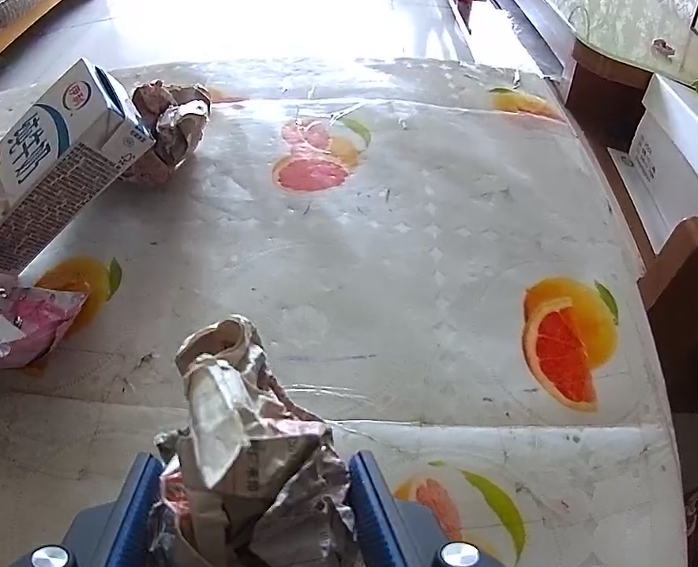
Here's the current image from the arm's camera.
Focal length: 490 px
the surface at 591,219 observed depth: 0.258 metres.
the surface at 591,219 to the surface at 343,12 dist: 1.555 metres.
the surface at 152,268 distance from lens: 0.225 metres.
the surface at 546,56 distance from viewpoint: 0.756 metres.
